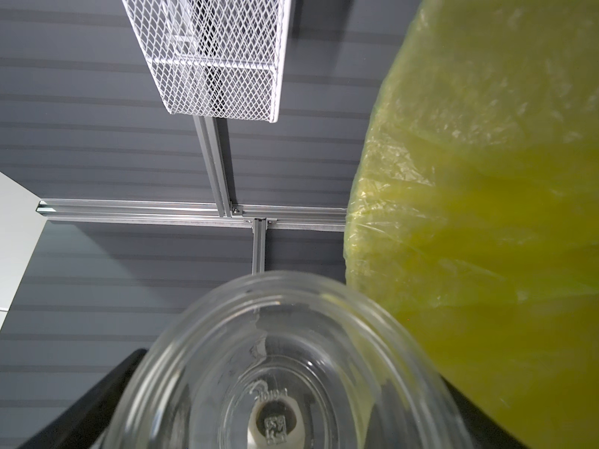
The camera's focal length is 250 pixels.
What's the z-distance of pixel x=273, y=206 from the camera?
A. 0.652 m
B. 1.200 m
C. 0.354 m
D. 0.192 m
A
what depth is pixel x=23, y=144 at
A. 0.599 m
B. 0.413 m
B
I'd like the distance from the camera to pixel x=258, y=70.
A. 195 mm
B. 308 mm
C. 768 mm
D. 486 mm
A
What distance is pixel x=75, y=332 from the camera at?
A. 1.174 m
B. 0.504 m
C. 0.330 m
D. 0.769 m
B
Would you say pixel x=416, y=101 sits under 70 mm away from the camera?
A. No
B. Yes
A
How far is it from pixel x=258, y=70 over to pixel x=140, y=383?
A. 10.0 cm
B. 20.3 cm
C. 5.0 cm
B
